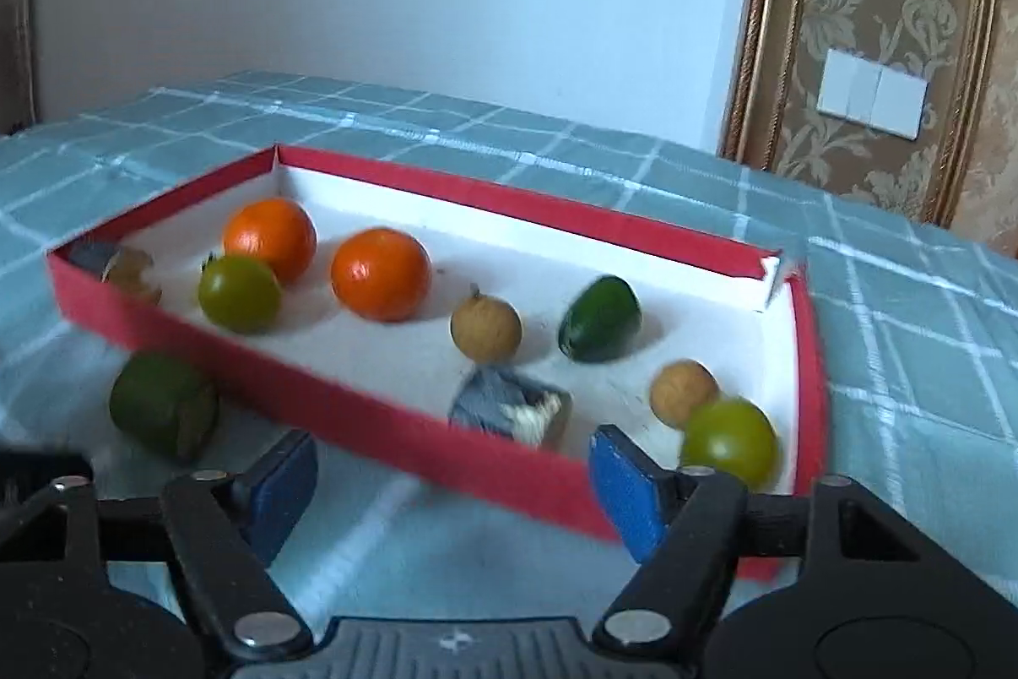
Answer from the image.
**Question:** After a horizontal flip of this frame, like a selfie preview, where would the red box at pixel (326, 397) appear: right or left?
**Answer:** right

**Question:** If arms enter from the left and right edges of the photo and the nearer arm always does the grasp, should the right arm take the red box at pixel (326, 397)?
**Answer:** no

